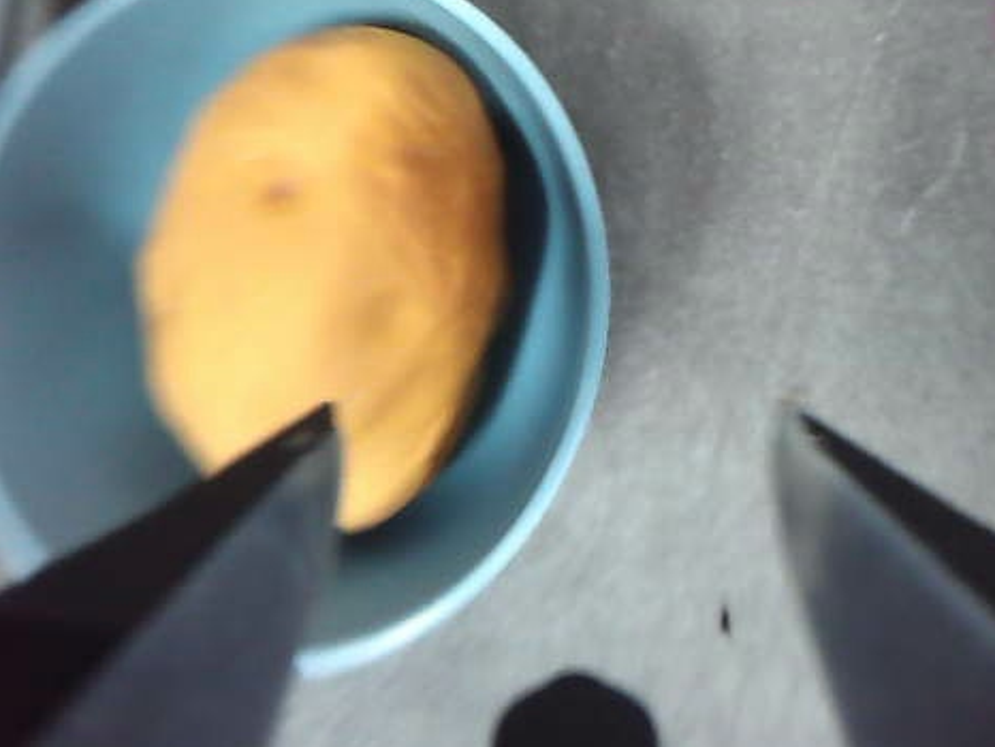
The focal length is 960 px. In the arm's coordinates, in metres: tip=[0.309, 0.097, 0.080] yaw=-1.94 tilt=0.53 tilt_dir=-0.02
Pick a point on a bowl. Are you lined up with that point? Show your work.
Bowl: at (586, 269)
Where the gripper would land: (585, 418)
Error right in the picture ≈ -0.001 m
Error up in the picture ≈ 0.024 m
Picture right, in the arm's axes = (cos(yaw), sin(yaw)) = (cos(-1.94), sin(-1.94)) = (-0.361, -0.933)
Picture up, in the arm's axes = (-sin(yaw), cos(yaw)) = (0.933, -0.361)
Move = error right × picture right + error up × picture up = -0.001 × (-0.361, -0.933) + 0.024 × (0.933, -0.361) = (0.023, -0.008) m
Goal = tip + move = (0.309, 0.097) + (0.023, -0.008) = (0.332, 0.089) m
Distance to move = √(0.023² + (-0.008)²) = 0.024 m
Lined up (within 0.02 m)? 0.024 ≥ 0.02, so no
